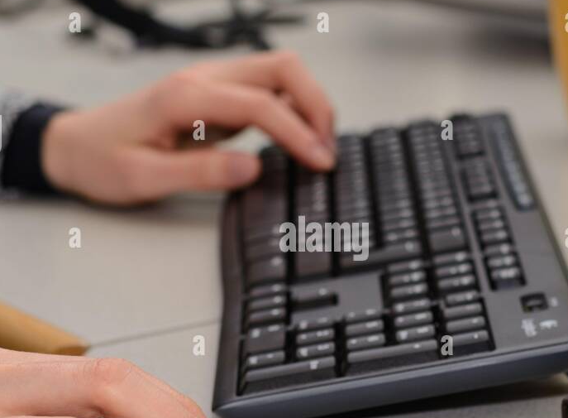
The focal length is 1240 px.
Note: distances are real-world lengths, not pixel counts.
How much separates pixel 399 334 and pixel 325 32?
0.85m

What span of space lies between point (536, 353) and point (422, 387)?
0.17ft

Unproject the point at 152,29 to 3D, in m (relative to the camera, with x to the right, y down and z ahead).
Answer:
(-0.14, -0.19, 1.34)

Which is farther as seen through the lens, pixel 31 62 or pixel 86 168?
pixel 31 62

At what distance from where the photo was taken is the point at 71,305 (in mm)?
688

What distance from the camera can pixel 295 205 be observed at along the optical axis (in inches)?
30.2

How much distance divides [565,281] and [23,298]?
30cm

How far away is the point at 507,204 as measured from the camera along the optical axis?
697 mm

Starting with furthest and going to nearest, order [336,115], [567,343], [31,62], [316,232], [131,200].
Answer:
[31,62] > [336,115] > [131,200] > [316,232] > [567,343]

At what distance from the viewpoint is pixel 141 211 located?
0.86m

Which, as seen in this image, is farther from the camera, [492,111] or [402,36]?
[402,36]

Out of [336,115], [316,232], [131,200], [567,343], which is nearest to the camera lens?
[567,343]

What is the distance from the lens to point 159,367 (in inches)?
23.9

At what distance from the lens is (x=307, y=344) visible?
1.86 feet

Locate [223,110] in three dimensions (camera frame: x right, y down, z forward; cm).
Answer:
(-4, -7, 83)

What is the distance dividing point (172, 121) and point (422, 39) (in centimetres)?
56

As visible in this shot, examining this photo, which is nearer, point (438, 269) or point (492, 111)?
point (438, 269)

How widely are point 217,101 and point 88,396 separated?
0.40 meters

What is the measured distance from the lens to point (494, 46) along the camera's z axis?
128 cm

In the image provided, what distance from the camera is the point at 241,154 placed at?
819mm

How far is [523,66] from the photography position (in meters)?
1.20

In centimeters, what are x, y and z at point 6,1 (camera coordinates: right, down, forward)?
(-54, -40, 246)

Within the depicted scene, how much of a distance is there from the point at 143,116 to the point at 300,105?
0.11m
